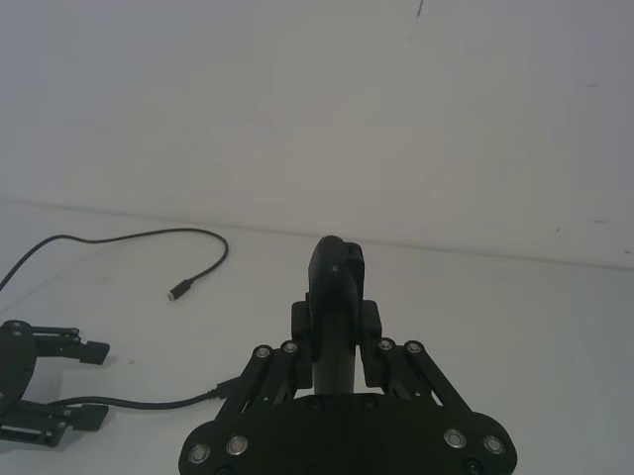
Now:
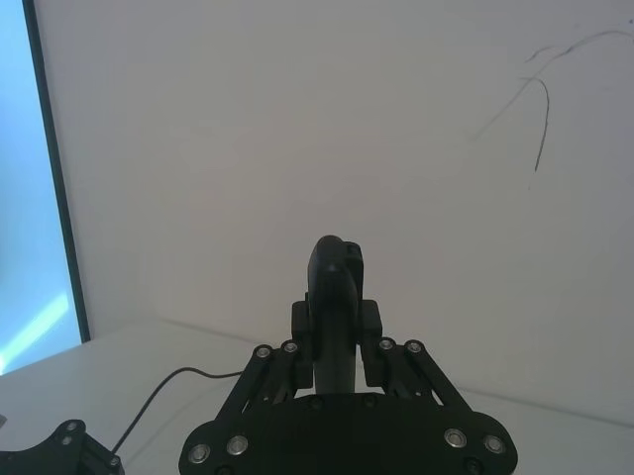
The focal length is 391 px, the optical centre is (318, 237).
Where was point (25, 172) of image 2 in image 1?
out of view
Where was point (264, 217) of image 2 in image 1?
[133, 65]
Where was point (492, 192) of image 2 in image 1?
[380, 36]
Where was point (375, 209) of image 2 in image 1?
[263, 54]
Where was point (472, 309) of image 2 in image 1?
[357, 161]
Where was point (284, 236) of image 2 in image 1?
[161, 88]
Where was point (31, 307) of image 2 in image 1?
out of view
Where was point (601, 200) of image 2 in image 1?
[475, 46]
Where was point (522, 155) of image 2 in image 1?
out of view
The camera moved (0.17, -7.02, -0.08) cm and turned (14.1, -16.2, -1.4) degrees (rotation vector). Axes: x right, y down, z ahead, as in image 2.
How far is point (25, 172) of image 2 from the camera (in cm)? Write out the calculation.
Same point in image 1: out of view, so can't triangulate
Depth by eye ≈ 96.1 cm
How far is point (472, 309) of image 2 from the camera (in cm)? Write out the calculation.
Same point in image 1: (357, 161)
Lens distortion: small
With the camera's turn undone = (357, 161) rotated by (-14.1, 16.2, 1.4) degrees = (475, 259)
Shift in y = 259 - 309 = -50 px
Pixels from centre = 259 - 237 = 22 px
Depth = (focal length * move down - pixels from centre * move ahead) / shift = (391 * (-7.02) - 22 * (-0.08)) / (-50) = (-2744.82 - (-1.76)) / (-50) = -2743.06 / (-50) = 54.9 cm
